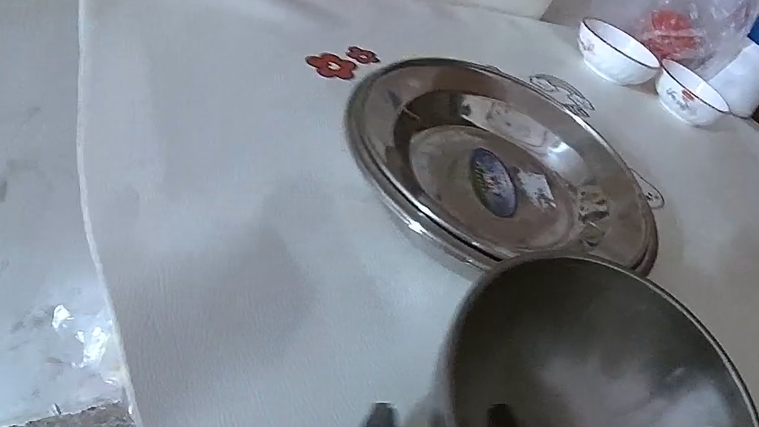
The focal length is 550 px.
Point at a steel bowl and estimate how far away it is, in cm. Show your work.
Pixel: (467, 152)
Opposite edges: (358, 87), (648, 267)
Apparent size = √((648 - 358)² + (267 - 87)²) = 341 px
True size ≈ 15.9 cm
Depth = focal length × true size / apparent size = 550 × 15.9 / 341 = 25.6 cm
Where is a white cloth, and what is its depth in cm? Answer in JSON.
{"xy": [273, 302], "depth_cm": 18.7}
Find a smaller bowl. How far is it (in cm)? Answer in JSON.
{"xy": [616, 57], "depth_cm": 44.5}
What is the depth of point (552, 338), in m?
0.181
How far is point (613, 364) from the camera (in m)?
0.189
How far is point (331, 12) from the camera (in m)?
0.356
